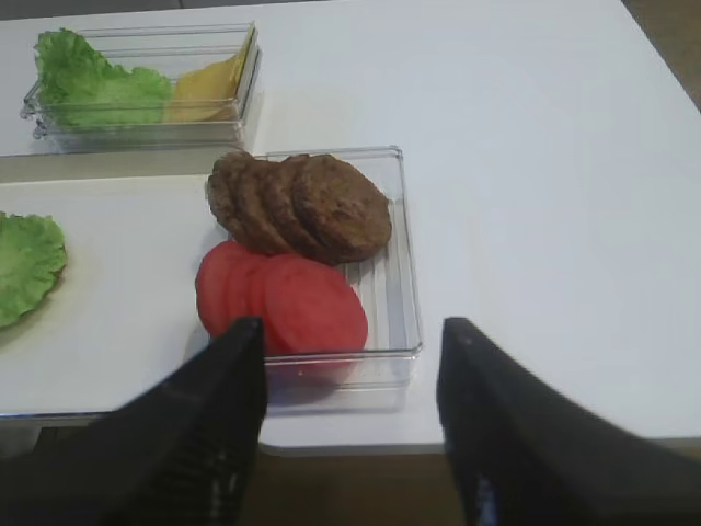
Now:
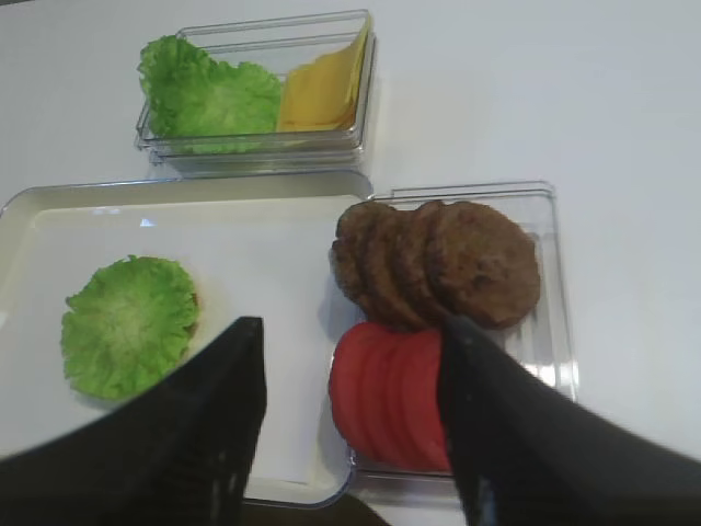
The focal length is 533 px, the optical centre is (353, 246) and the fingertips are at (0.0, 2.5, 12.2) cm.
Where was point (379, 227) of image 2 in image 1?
[253, 167]
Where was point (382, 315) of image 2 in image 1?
[251, 237]
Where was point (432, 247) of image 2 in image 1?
[298, 181]
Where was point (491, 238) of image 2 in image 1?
[350, 186]
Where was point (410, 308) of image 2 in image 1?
[276, 231]
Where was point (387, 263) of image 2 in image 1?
[257, 192]
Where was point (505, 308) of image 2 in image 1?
[360, 237]
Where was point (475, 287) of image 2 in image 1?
[335, 217]
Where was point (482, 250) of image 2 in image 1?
[342, 193]
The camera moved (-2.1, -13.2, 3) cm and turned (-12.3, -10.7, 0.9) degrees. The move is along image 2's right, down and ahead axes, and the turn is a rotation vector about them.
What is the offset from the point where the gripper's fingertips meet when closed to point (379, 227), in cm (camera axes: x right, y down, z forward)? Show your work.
Same point in image 1: (253, 167)
Lens distortion: small
With the camera's turn undone = (253, 167) rotated by (12.3, 10.7, -0.9) degrees = (349, 47)
Disparity in y = 47 - 227 = -180 px
Pixels from centre = 47 - 246 = -199 px
Depth = (focal length * move down - pixels from centre * move ahead) / disparity = (533 * (-13.2) - (-199) * 3) / (-180) = (-7035.6 - (-597)) / (-180) = -6438.6 / (-180) = 35.8 cm
Right of the camera = (x - centre x) * depth / focal length = (379 - 353) * 35.8 / 533 = 1.7 cm
Down from the camera = (y - centre y) * depth / focal length = (227 - 246) * 35.8 / 533 = -1.3 cm
From the fingertips = (right, down, depth) - fingertips = (1.7, -1.3, 35.8) - (0.0, 2.5, 12.2) = (1.7, -3.8, 23.6) cm
Between the fingers? no
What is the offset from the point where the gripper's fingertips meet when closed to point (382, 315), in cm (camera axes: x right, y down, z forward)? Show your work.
Same point in image 1: (251, 237)
Lens distortion: small
With the camera's turn undone = (251, 237) rotated by (12.3, 10.7, -0.9) degrees = (350, 122)
Disparity in y = 122 - 315 = -193 px
Pixels from centre = 122 - 246 = -124 px
Depth = (focal length * move down - pixels from centre * move ahead) / disparity = (533 * (-13.2) - (-124) * 3) / (-193) = (-7035.6 - (-372)) / (-193) = -6663.6 / (-193) = 34.5 cm
Right of the camera = (x - centre x) * depth / focal length = (382 - 353) * 34.5 / 533 = 1.9 cm
Down from the camera = (y - centre y) * depth / focal length = (315 - 246) * 34.5 / 533 = 4.5 cm
From the fingertips = (right, down, depth) - fingertips = (1.9, 4.5, 34.5) - (0.0, 2.5, 12.2) = (1.9, 2.0, 22.3) cm
Between the fingers? no
